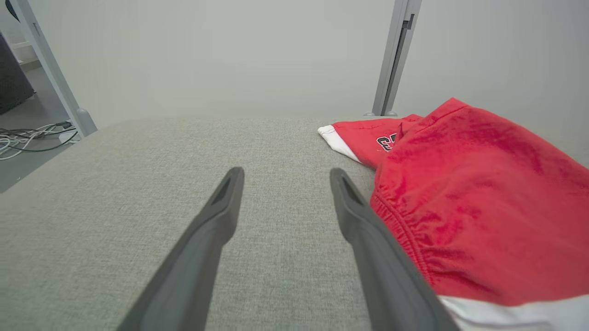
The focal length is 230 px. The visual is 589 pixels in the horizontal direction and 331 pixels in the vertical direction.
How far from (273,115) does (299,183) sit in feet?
1.650

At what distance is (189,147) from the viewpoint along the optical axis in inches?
11.93

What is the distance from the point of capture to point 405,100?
2.217ft

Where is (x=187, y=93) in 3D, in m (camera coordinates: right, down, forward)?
(-0.327, -0.201, 0.681)

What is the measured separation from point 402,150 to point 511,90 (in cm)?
70.8

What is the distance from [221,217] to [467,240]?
0.447 ft

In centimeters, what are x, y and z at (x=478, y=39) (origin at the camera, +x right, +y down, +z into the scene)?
(47.7, -31.3, 56.5)

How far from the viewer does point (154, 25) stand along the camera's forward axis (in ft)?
1.875

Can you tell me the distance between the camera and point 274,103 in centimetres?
68.4

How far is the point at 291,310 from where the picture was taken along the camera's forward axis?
0.143 m

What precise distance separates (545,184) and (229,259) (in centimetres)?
27.3

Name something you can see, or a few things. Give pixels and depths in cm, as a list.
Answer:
- garment (469, 183): 15.8 cm

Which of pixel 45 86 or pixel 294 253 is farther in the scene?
pixel 45 86

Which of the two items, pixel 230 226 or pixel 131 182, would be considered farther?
pixel 131 182

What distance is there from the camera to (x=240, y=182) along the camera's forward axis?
0.315ft

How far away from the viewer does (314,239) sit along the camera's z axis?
18.2 cm

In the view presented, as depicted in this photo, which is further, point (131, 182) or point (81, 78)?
point (81, 78)

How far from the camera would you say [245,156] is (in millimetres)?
278
